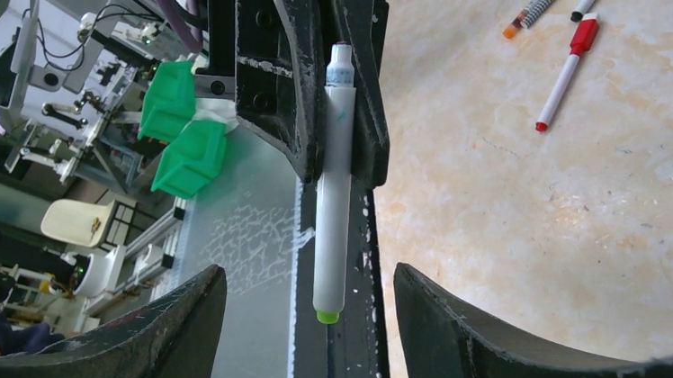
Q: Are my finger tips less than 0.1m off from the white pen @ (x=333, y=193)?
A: yes
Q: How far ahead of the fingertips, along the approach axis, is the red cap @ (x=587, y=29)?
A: Still 257mm.
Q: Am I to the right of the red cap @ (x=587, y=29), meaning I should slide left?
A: no
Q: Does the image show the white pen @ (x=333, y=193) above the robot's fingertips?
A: Yes.
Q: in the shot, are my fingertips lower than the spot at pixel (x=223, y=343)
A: No.
